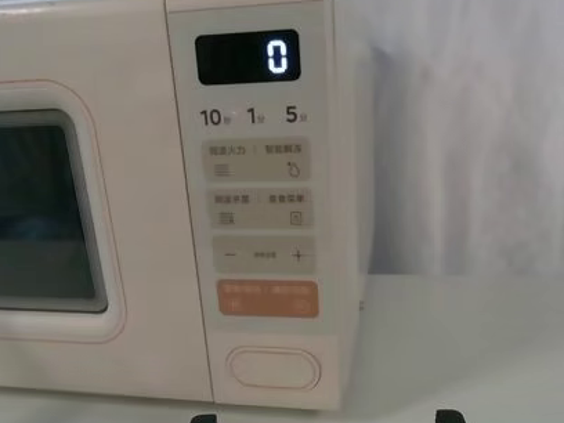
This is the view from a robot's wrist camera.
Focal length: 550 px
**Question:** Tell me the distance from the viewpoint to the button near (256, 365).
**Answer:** Roughly 32.6 cm.

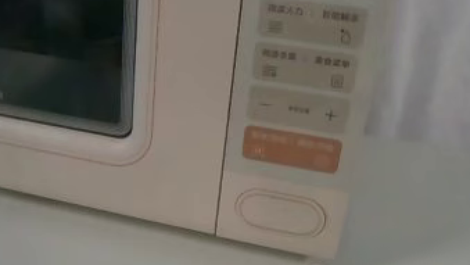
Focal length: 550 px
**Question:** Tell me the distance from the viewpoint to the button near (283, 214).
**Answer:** Roughly 35.2 cm.

